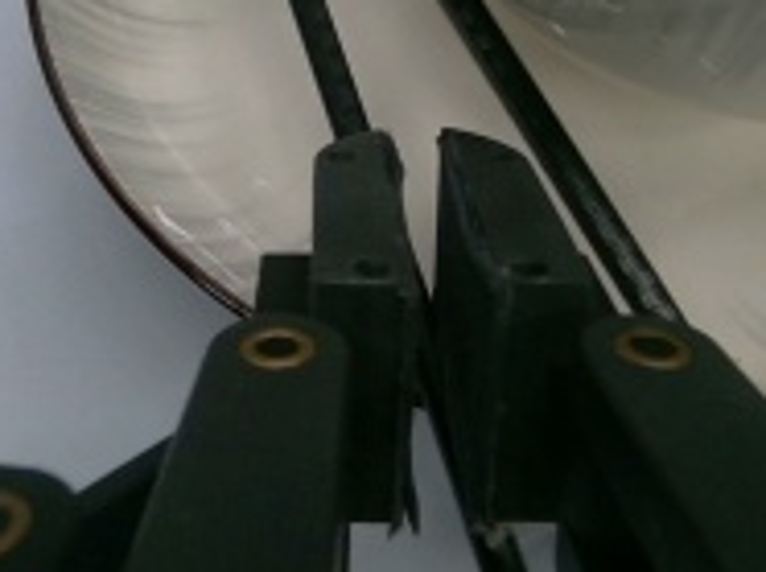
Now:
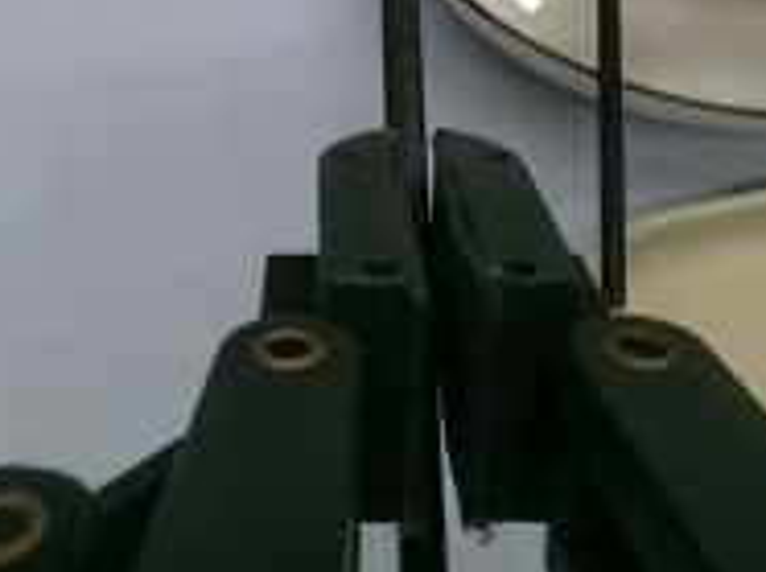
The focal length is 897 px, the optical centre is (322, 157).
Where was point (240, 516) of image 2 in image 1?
on the gripper
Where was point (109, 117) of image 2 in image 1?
out of view
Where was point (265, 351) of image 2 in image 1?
on the gripper
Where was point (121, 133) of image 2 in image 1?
out of view
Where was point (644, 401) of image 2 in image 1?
on the gripper
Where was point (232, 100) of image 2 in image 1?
out of view
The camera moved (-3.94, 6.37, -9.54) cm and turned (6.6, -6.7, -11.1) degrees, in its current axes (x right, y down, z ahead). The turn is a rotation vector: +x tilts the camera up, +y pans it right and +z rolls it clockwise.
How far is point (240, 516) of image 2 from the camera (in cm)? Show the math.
Same point in image 1: it moves with the camera, so can't triangulate
Depth by eye ~ 5.3 cm
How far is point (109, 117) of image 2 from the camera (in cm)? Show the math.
Same point in image 1: out of view, so can't triangulate
Depth by eye ~ 22.9 cm
